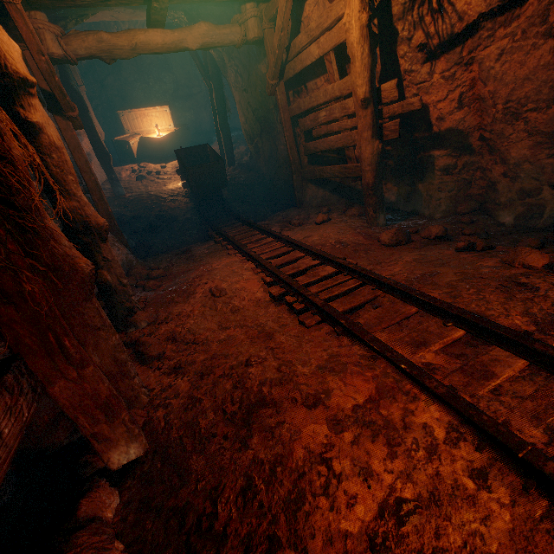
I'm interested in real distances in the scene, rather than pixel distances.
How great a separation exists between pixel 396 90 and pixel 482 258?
8.59ft

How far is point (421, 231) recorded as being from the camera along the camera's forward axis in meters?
4.27

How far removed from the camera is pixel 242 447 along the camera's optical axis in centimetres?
159

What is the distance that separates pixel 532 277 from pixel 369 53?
11.5 feet

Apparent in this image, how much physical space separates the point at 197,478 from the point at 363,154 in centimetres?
456

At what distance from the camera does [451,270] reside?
2.79m

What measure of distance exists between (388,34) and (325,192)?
297cm

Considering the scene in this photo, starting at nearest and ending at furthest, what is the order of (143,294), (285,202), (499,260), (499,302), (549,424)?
(549,424), (499,302), (499,260), (143,294), (285,202)

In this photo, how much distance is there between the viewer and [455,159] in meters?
4.13

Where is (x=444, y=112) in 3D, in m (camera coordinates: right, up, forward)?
(2.34, 2.29, 3.87)

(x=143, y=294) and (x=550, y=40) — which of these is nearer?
(x=550, y=40)

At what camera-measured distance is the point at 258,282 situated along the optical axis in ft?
12.1

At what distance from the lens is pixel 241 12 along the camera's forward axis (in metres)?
5.41

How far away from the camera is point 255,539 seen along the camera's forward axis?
1213mm

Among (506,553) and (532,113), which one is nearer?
(506,553)

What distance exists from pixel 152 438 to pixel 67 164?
8.92ft

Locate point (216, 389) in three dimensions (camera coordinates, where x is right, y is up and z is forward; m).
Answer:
(-0.45, -0.84, 2.06)

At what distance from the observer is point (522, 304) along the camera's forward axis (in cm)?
212

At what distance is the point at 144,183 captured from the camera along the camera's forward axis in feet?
34.1

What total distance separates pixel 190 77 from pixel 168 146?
3.79 meters

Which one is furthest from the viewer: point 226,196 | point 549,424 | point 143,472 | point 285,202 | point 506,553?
point 226,196

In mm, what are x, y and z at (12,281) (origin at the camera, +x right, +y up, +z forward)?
(-1214, -22, 1271)
